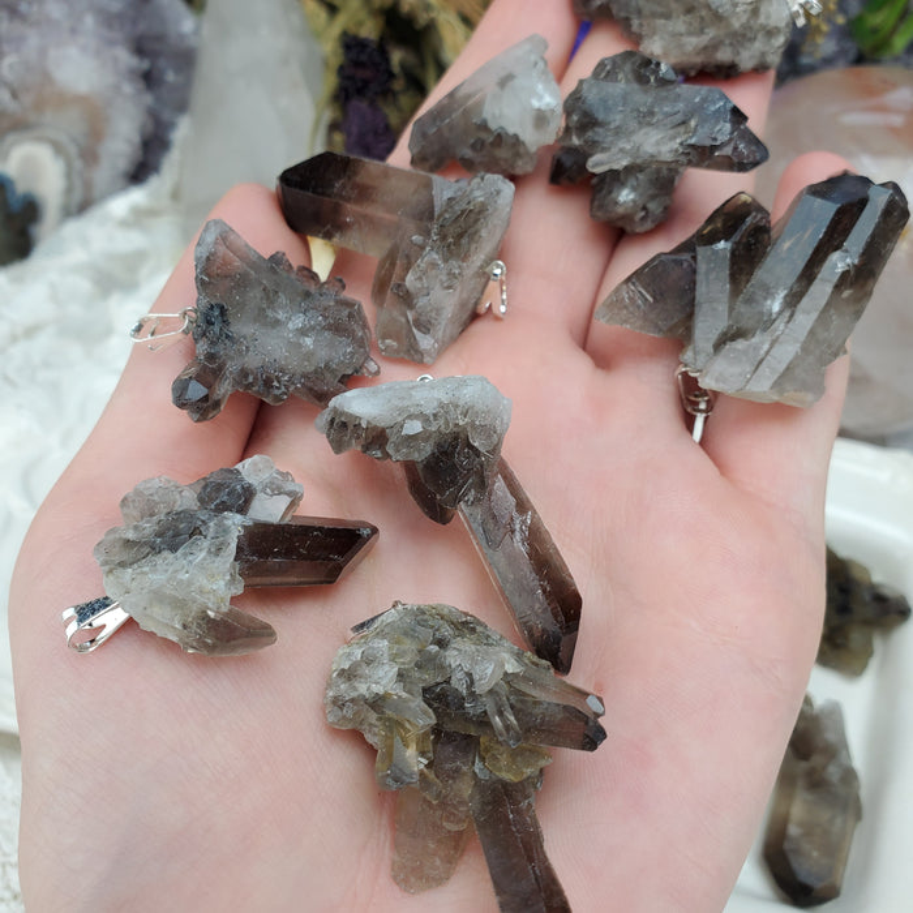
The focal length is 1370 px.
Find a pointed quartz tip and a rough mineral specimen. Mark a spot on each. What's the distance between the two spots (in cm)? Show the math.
Pointed quartz tip: pixel (493, 116), depth ≈ 15.5 cm
Rough mineral specimen: pixel (768, 288), depth ≈ 14.2 cm
Offset across the image ≈ 3.5 cm
Depth offset = 15.5 - 14.2 = 1.3 cm
Straight-line distance = √(offset across the image² + depth offset²) = √(3.5² + 1.3²) = 3.7 cm
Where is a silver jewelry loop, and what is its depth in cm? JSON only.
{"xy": [694, 401], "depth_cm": 14.5}
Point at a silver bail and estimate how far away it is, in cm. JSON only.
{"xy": [93, 624], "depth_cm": 11.9}
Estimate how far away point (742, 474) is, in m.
0.14
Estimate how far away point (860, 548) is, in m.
0.17
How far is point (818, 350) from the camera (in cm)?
14.0
